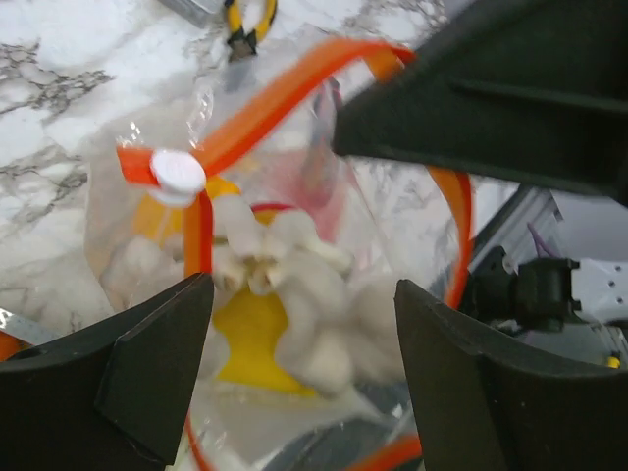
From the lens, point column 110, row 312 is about 31.1 cm away.
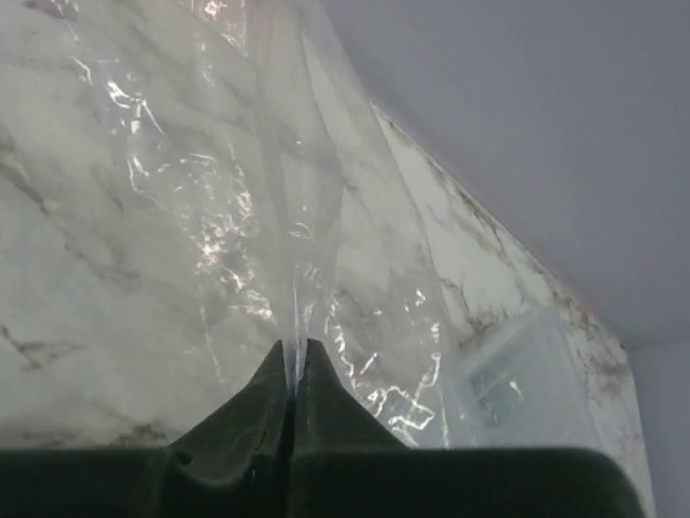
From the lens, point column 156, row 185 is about 21.3 cm away.
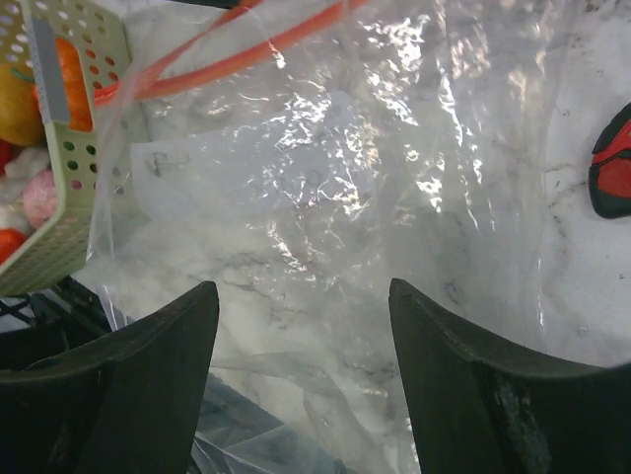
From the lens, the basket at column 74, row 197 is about 25.6 cm away.
